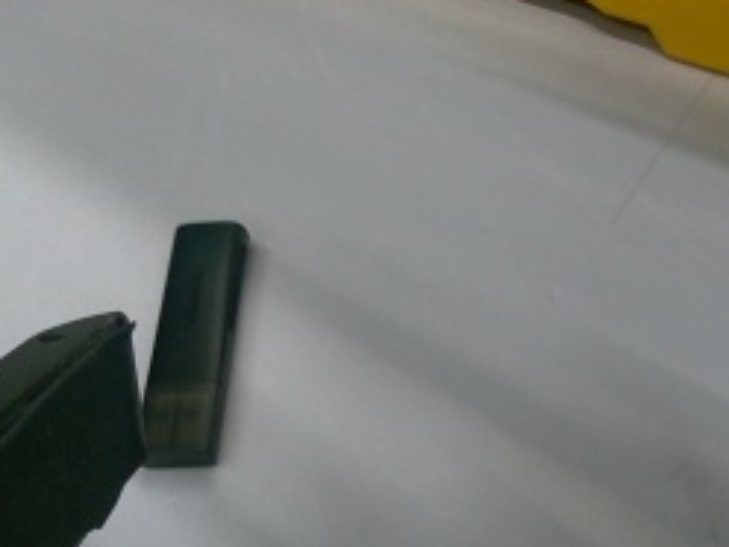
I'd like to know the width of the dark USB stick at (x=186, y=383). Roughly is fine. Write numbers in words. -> Sixteen millimetres
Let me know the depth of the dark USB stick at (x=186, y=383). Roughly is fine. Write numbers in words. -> One hundred thirty-six millimetres
